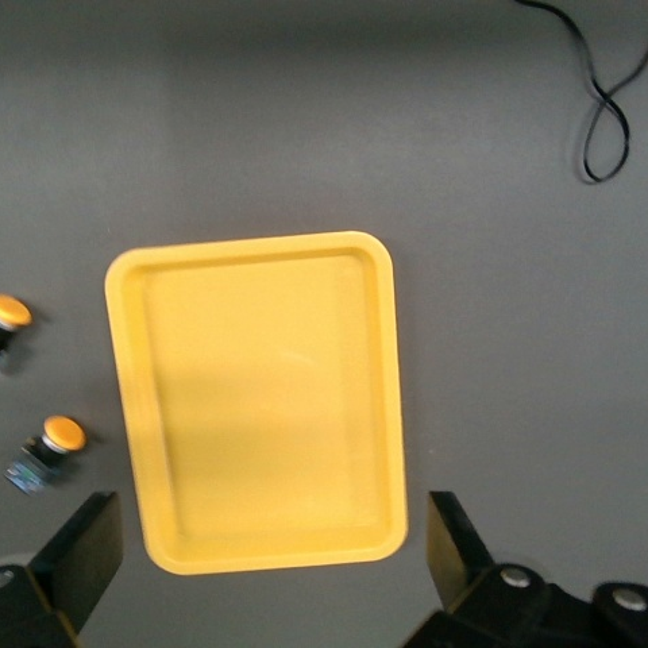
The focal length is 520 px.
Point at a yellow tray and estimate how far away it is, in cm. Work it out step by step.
Location: (259, 404)
Opposite edges: (245, 240), (272, 569)
Apparent span = sqrt((272 - 245)^2 + (569 - 240)^2) = 330 px
Real span ≈ 33.4 cm
Distance = focal length * real span / apparent span = 520 * 33.4 / 330 = 52.6 cm
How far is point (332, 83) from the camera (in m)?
0.48
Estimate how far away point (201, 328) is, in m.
0.52
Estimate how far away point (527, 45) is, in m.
0.47
